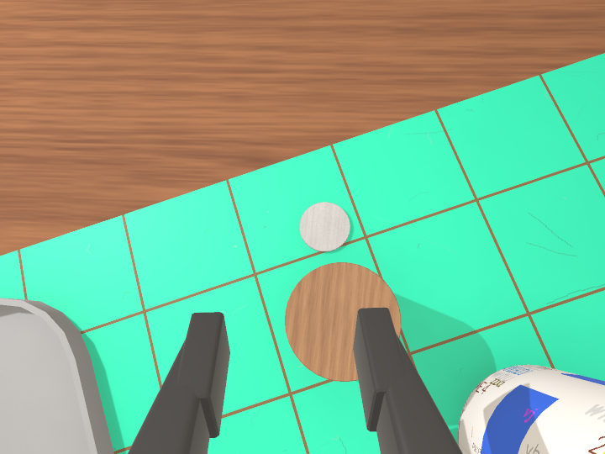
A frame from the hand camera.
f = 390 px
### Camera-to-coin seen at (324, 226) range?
0.193 metres

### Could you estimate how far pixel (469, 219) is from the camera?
0.191 metres

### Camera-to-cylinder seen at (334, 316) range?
0.143 metres

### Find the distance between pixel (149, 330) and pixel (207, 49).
0.159 metres

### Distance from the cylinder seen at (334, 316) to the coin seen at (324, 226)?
0.060 metres

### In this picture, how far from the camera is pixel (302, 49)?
0.219 metres

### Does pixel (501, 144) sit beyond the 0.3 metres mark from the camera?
No

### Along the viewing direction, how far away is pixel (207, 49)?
0.224 metres

